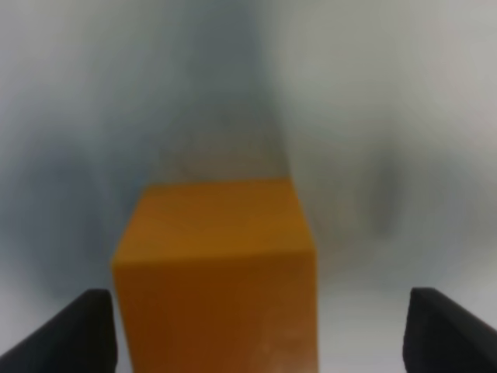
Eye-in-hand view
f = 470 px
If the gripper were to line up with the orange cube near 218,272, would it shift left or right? The orange cube near 218,272 is positioned to the gripper's left.
